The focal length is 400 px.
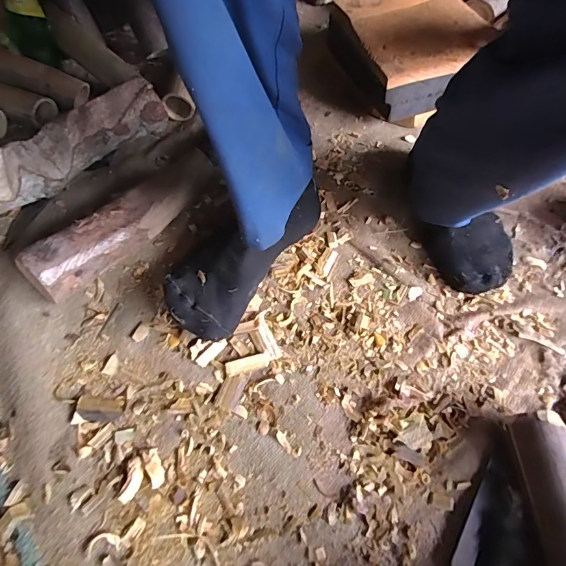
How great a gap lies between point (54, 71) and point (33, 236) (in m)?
0.286

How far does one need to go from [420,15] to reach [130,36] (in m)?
0.549

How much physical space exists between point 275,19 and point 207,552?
0.419m

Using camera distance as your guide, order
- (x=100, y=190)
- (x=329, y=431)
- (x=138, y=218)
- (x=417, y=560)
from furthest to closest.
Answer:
(x=100, y=190) → (x=138, y=218) → (x=329, y=431) → (x=417, y=560)

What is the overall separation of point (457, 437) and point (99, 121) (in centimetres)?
56.5

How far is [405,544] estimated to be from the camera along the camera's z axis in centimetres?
36.6

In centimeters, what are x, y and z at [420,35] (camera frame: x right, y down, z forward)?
(22.4, -40.7, 61.0)

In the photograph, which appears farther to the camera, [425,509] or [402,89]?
[402,89]

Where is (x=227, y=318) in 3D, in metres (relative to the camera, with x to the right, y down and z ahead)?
(-0.057, 0.032, 0.418)

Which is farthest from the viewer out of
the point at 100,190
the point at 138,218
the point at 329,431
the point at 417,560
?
the point at 100,190

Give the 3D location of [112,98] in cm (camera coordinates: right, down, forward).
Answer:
(-23.8, -25.9, 53.0)

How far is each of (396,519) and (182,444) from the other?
0.667 feet

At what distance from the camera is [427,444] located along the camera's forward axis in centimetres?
40.0

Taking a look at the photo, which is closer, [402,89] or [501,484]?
[501,484]

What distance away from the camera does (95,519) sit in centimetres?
36.5

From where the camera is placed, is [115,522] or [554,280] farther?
[554,280]

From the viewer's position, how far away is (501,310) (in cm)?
47.9

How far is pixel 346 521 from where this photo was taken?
0.373 metres

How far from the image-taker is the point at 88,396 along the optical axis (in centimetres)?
41.3

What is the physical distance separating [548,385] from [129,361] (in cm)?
44.5

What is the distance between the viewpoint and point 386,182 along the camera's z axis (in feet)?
1.908

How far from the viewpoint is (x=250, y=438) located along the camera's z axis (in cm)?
40.6

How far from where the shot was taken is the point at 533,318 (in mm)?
473
